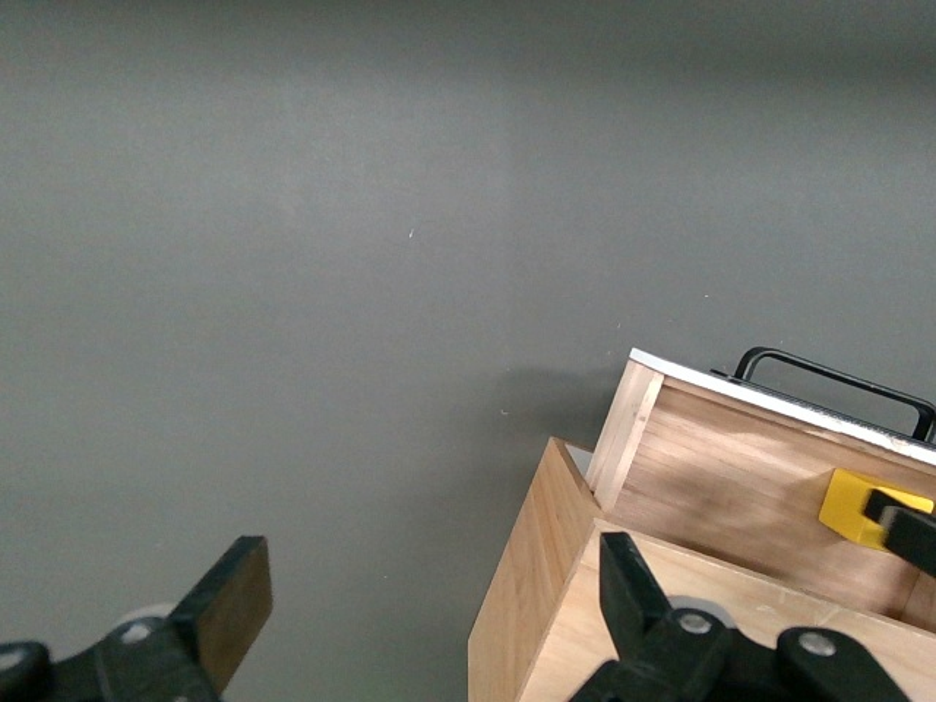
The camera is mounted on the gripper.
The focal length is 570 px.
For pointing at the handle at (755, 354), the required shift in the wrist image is up.
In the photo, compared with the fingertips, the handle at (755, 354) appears higher.
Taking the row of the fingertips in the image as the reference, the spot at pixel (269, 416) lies above it.
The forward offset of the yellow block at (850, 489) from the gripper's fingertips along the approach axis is 29.8cm.
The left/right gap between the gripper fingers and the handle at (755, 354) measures 24.5cm to the right.
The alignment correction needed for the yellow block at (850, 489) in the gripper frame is 32.4cm to the right and 7.4cm down.
